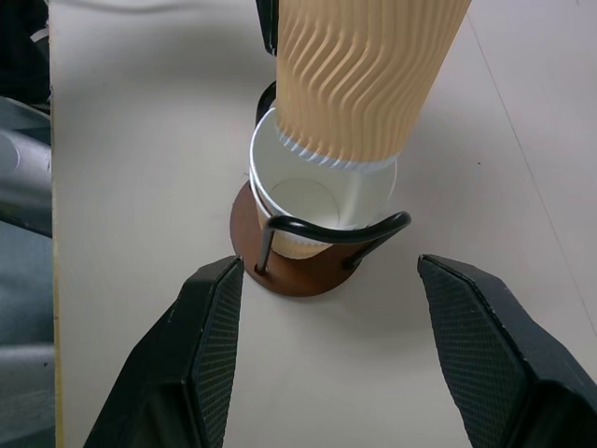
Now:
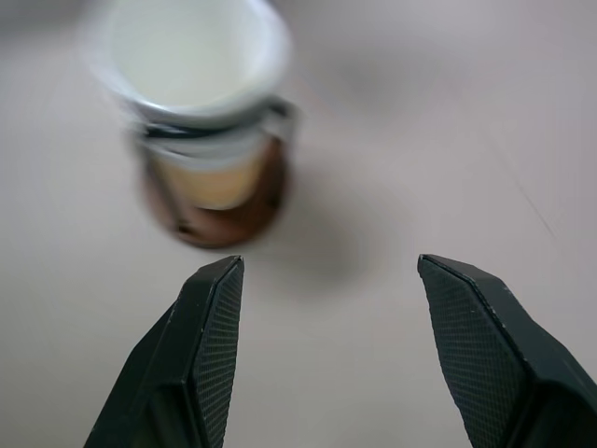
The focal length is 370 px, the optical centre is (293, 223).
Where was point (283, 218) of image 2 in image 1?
[351, 281]
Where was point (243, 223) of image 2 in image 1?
[315, 278]
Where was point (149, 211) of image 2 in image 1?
[233, 245]
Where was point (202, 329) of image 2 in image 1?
on the gripper
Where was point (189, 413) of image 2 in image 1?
on the gripper
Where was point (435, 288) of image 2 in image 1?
on the gripper
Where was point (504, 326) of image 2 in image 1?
on the gripper
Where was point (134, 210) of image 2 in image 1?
[220, 241]
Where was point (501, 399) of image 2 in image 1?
on the gripper
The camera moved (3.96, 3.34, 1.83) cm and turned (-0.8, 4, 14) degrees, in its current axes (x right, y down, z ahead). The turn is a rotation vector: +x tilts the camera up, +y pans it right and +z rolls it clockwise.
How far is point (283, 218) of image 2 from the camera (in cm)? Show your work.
In image 1: (351, 281)
Lens distortion: small
Corrected for the turn = (351, 281) rotated by (0.8, -4, -14) degrees = (336, 263)
Disparity in x = 336 − 283 = 53 px
Pixels from centre = 336 − 293 = 43 px
Depth = (focal length × move right − pixels from centre × move ahead) ÷ disparity = (370 × 3.96 − 43 × 1.83) ÷ 53 = (1465.2 − 78.69) ÷ 53 = 1386.51 ÷ 53 = 26.2 cm
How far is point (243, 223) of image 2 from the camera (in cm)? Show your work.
In image 1: (315, 278)
Lens distortion: small
Corrected for the turn = (315, 278) rotated by (0.8, -4, -14) degrees = (301, 269)
Disparity in x = 301 − 243 = 58 px
Pixels from centre = 301 − 293 = 8 px
Depth = (focal length × move right − pixels from centre × move ahead) ÷ disparity = (370 × 3.96 − 8 × 1.83) ÷ 58 = (1465.2 − 14.64) ÷ 58 = 1450.56 ÷ 58 = 25.0 cm
